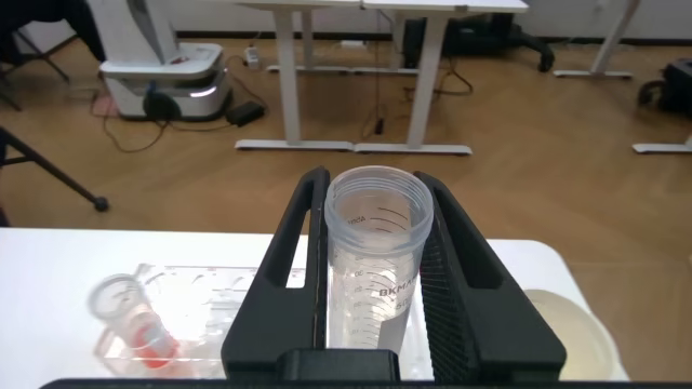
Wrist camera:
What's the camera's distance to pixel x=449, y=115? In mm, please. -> 2073
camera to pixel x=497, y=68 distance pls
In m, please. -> 2.586
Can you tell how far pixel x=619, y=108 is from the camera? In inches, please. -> 85.7
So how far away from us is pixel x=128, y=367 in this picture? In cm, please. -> 31.0
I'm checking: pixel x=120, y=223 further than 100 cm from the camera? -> Yes
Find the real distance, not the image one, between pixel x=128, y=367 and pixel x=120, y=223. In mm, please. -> 1294
